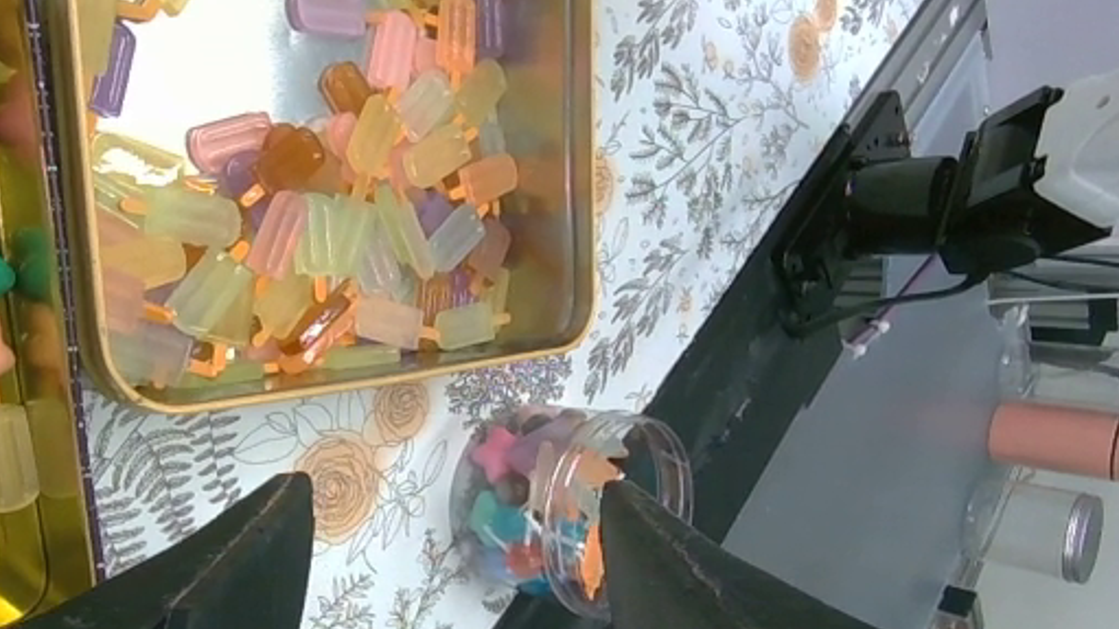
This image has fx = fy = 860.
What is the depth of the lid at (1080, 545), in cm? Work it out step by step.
Real size ≈ 8.3 cm
Endpoints: (1073, 582), (1091, 496)
Apparent size = √((1091 − 1073)² + (582 − 496)²) = 88 px
Depth = focal length × real size ÷ apparent size = 860 × 8.3 ÷ 88 = 81.1 cm
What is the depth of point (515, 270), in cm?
34.0
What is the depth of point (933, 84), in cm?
66.5
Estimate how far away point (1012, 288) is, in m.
0.83
